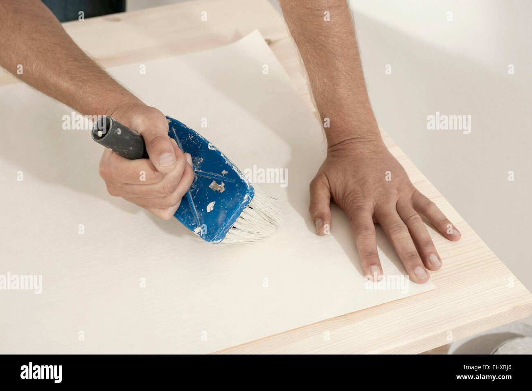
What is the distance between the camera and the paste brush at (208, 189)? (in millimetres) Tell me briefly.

Measured from the camera, the paste brush at (208, 189) is 637 mm away.

